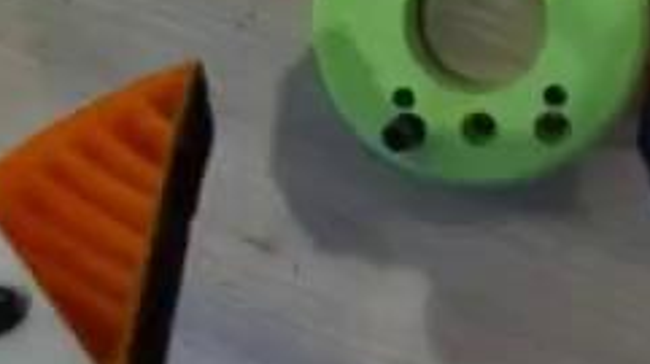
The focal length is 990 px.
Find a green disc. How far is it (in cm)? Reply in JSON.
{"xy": [462, 130], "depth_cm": 26.1}
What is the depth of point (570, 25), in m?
0.252
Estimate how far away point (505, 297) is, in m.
0.281
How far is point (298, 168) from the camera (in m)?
0.289
